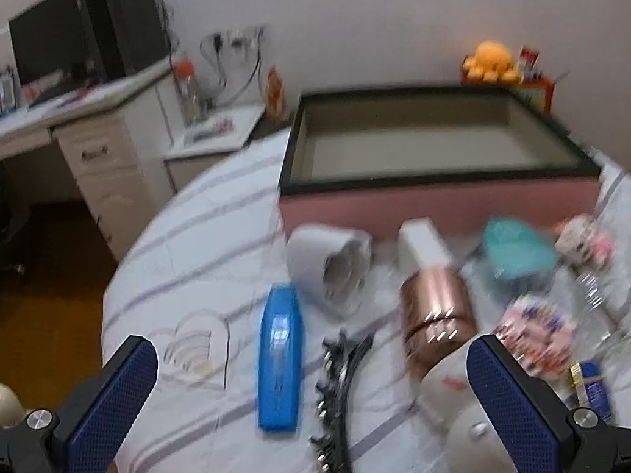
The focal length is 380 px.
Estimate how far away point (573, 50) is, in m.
1.153
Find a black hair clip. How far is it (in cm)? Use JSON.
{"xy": [339, 408], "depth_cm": 18.5}
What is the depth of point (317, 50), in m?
1.333
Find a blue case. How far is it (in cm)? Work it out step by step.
Location: (280, 359)
Endpoints: (258, 358), (302, 359)
Size in the image = √((302 − 258)² + (359 − 358)²) = 44 px
True size ≈ 2.6 cm
Depth = focal length × true size / size in the image = 380 × 2.6 / 44 = 22.5 cm
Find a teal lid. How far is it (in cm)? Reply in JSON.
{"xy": [519, 246], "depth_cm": 23.4}
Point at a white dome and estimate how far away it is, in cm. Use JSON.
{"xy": [476, 444], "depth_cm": 13.1}
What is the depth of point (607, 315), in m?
0.197
